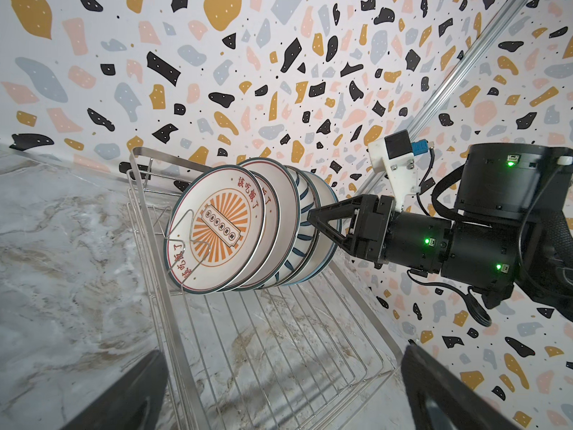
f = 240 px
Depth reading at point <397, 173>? 0.285m
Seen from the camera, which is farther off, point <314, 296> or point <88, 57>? point <314, 296>
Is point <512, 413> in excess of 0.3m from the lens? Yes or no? yes
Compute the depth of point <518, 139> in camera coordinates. 0.609m
